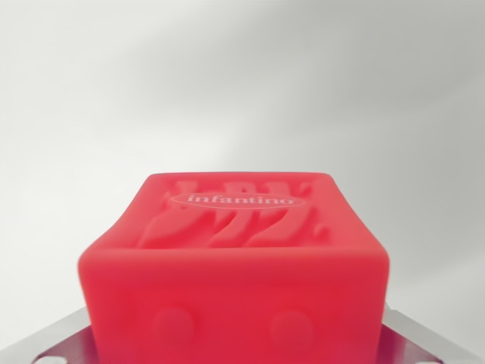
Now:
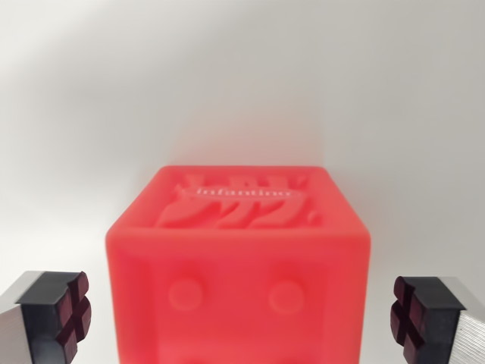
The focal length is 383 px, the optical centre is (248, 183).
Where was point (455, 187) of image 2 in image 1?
out of view
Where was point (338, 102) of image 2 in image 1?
out of view
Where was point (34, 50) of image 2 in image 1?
out of view
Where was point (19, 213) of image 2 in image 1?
out of view
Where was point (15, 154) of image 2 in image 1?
out of view
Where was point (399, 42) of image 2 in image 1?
out of view
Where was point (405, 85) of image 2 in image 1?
out of view
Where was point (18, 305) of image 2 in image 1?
out of view
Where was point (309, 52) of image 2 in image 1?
out of view
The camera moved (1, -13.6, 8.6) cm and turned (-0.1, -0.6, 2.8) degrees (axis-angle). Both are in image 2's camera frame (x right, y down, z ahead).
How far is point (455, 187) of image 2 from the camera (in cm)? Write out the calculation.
Same point in image 1: out of view, so can't triangulate
Depth by eye ~ 12.5 cm
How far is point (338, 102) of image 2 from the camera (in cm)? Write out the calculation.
Same point in image 1: out of view, so can't triangulate
Depth by eye ~ 11.8 cm
